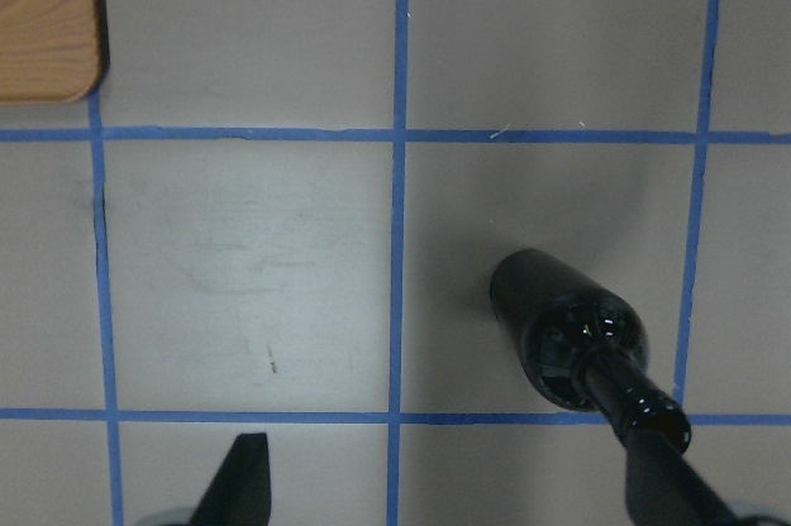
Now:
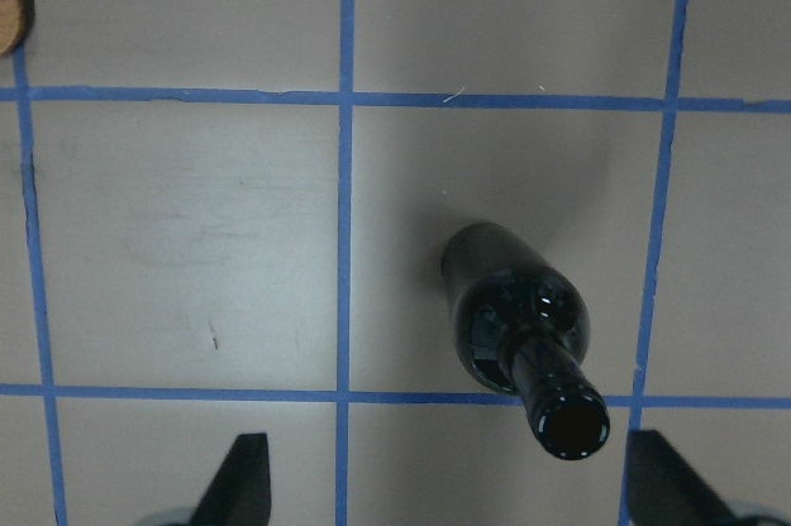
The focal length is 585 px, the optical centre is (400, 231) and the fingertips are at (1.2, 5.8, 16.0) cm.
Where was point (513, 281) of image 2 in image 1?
[575, 304]
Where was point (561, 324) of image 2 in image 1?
[626, 343]
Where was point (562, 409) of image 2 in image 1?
[648, 419]
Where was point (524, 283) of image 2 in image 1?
[586, 306]
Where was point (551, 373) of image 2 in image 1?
[630, 388]
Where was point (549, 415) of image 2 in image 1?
[634, 425]
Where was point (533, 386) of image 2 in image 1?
[617, 400]
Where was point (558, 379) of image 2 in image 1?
[638, 393]
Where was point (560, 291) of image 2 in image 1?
[620, 312]
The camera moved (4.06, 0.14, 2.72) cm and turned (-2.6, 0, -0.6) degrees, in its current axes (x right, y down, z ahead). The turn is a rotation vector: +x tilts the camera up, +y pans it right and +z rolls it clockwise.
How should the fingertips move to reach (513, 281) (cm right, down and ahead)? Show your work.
Match in image 1: (575, 304)
Lens distortion: small
Corrected for the turn = (575, 304) rotated by (2.6, 0, 0.6) degrees = (574, 279)
Parallax in x = 574 - 513 = 61 px
Pixels from centre = 574 - 400 = 174 px
Depth = (focal length * move right - pixels from centre * move ahead) / parallax = (585 * 4.06 - 174 * 2.72) / 61 = (2375.1 - 473.28) / 61 = 1901.82 / 61 = 31.2 cm
Right of the camera = (x - centre x) * depth / focal length = (513 - 400) * 31.2 / 585 = 6.0 cm
Down from the camera = (y - centre y) * depth / focal length = (281 - 231) * 31.2 / 585 = 2.7 cm
Offset = (right, down, depth) - fingertips = (6.0, 2.7, 31.2) - (1.2, 5.8, 16.0) = (4.8, -3.1, 15.2) cm
Is that point where the fingertips would close? no
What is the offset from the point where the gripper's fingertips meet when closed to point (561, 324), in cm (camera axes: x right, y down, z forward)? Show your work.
Match in image 1: (626, 343)
Lens distortion: small
Corrected for the turn = (626, 343) rotated by (2.6, 0, 0.6) degrees = (623, 318)
Parallax in x = 623 - 561 = 62 px
Pixels from centre = 623 - 400 = 223 px
Depth = (focal length * move right - pixels from centre * move ahead) / parallax = (585 * 4.06 - 223 * 2.72) / 62 = (2375.1 - 606.56) / 62 = 1768.54 / 62 = 28.5 cm
Right of the camera = (x - centre x) * depth / focal length = (561 - 400) * 28.5 / 585 = 7.8 cm
Down from the camera = (y - centre y) * depth / focal length = (324 - 231) * 28.5 / 585 = 4.5 cm
Offset = (right, down, depth) - fingertips = (7.8, 4.5, 28.5) - (1.2, 5.8, 16.0) = (6.6, -1.3, 12.5) cm
Is that point where the fingertips would close? no
